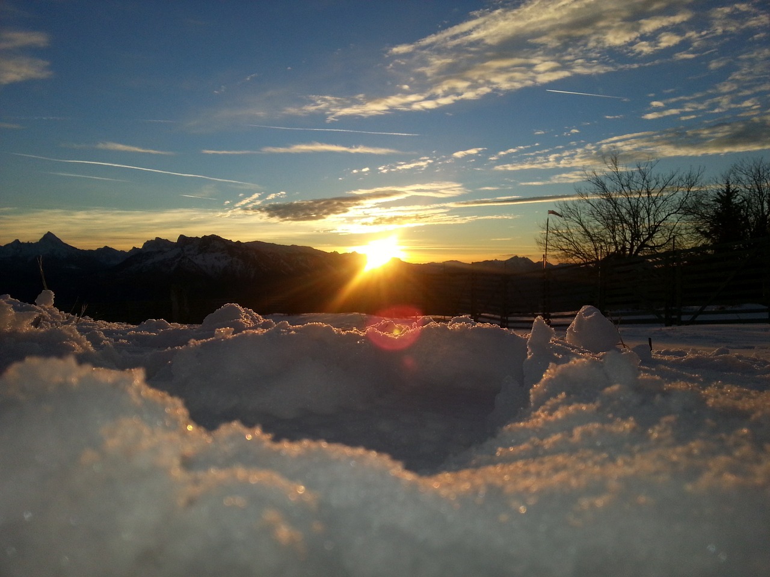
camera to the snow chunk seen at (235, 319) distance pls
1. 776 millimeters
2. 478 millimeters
1. 776 millimeters
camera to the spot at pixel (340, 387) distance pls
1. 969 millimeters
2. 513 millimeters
2. 513 millimeters
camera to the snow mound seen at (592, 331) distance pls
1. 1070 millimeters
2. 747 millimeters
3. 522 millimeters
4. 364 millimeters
2. 747 millimeters
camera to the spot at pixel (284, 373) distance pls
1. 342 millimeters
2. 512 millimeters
2. 512 millimeters
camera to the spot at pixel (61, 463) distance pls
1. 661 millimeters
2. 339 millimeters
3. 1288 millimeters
2. 339 millimeters
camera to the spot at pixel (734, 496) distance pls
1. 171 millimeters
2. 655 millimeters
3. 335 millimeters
3. 335 millimeters
